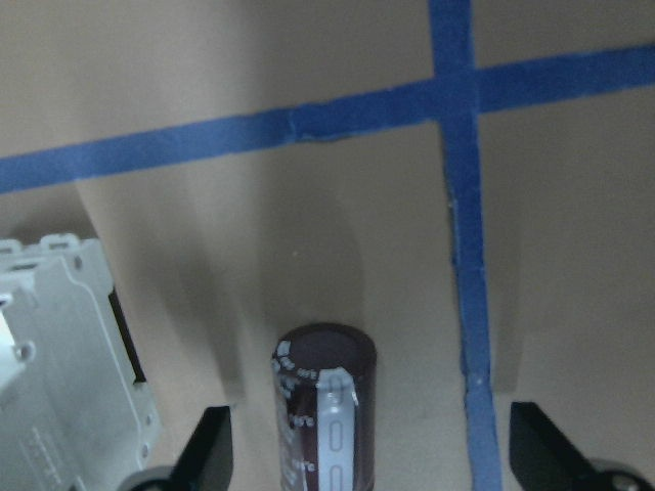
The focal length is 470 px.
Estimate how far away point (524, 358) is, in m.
0.152
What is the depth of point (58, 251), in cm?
13.3
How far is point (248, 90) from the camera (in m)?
0.124
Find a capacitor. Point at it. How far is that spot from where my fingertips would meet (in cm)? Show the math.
Where the fingertips would meet: pixel (366, 417), depth ≈ 16.0 cm
Capacitor: pixel (323, 362), depth ≈ 13.1 cm
Ahead = object depth - fingertip depth = 13.1 - 16.0 = -2.9 cm
Right of the fingertips ≈ -1.4 cm
Down from the fingertips ≈ -2.6 cm
Total distance = √(ahead² + right² + down²) = √((-2.9)² + (-1.4)² + (-2.6)²) = 4.1 cm
